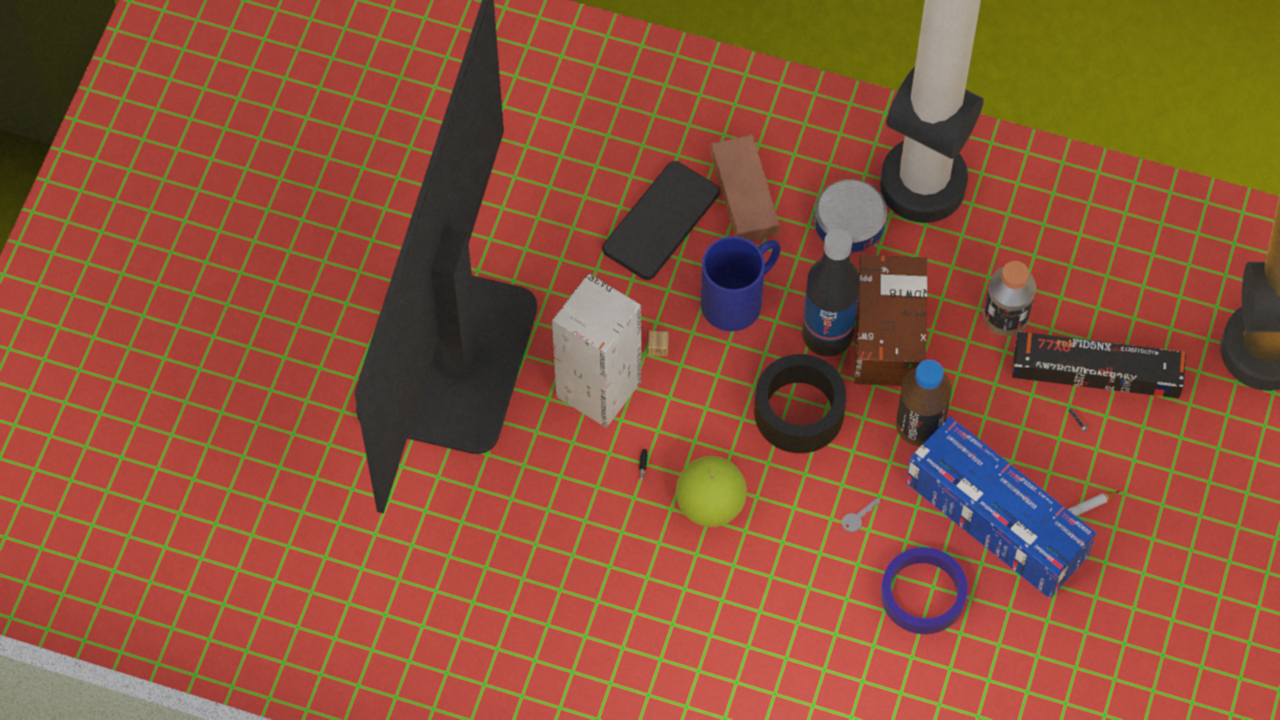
Does the mug near (735, 281) lie beyond 3 meters of the camera?
Yes
What is the direct line distance between the bottle near (831, 298) and the mug near (735, 281), in m?
Looks like 0.20 meters.
Checking: how far is the point at (407, 416) from my camera right now, in m?
3.54 meters from the camera.
How much distance separates the camera from the point at (552, 458), in m?
3.69 meters from the camera.
Tell me how far into the scene the bottle near (831, 298) sits, measured from the camera. I need it in m.
3.62 meters from the camera.
What's the distance to the block near (745, 188) from the camera position, in m?
Maybe 3.81 meters.
Let me know the depth of the point at (768, 650). I need it in m.
Looks like 3.59 meters.
How far away does the point at (245, 637) sit from the point where this was shot, in m?
Close to 3.59 meters.
